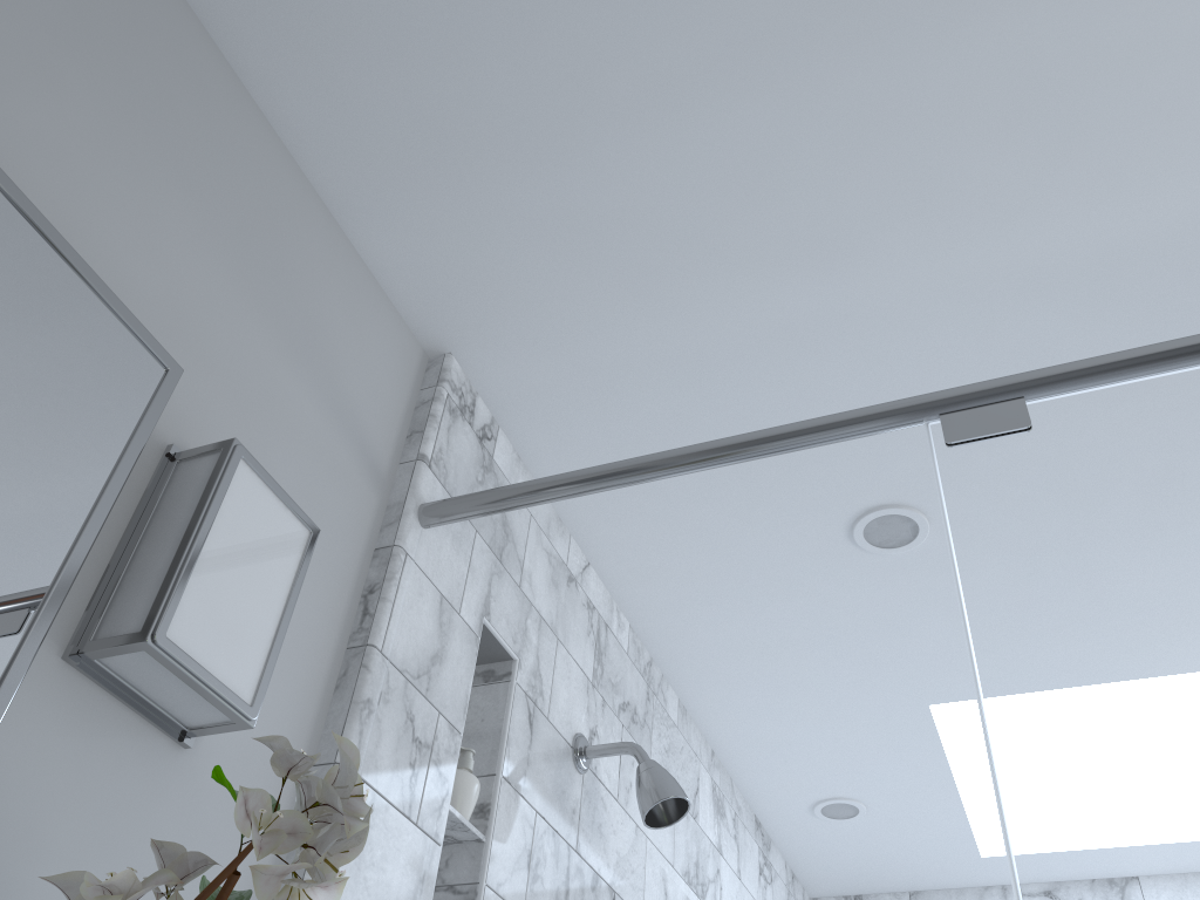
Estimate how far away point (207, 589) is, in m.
1.024
